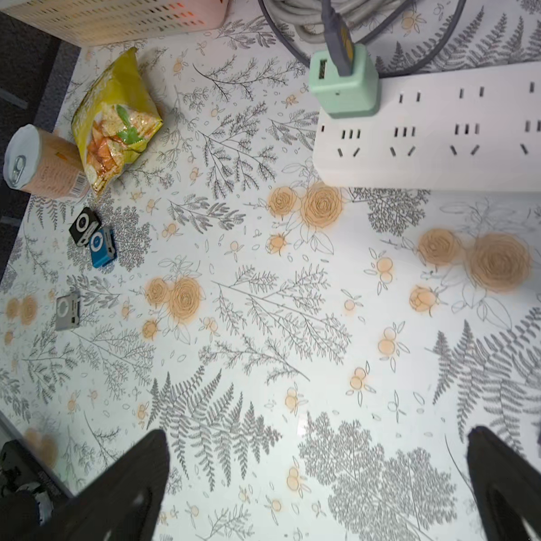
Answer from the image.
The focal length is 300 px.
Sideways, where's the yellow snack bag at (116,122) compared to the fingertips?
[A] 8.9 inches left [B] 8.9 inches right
A
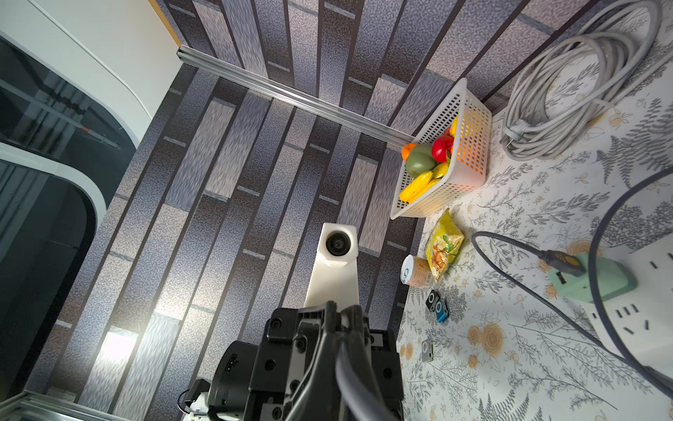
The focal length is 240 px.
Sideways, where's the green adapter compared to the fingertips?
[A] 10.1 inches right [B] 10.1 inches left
A
